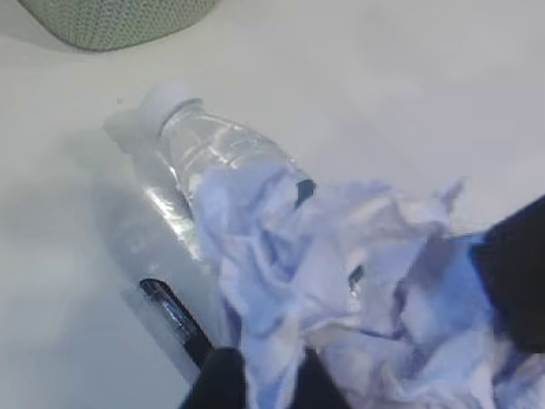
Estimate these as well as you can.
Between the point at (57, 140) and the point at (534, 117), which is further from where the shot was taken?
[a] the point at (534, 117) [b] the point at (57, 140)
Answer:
a
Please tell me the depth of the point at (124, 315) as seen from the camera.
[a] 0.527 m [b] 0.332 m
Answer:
b
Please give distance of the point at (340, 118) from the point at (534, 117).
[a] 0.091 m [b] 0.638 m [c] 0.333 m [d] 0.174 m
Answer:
d
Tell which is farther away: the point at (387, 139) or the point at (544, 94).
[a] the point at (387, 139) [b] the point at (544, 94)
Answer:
b
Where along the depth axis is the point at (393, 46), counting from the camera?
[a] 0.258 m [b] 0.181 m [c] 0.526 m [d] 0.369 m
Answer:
c
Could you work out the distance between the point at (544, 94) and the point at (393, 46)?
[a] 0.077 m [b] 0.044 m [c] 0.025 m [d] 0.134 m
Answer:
d
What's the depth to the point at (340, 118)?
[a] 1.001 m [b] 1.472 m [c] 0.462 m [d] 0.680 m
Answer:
c
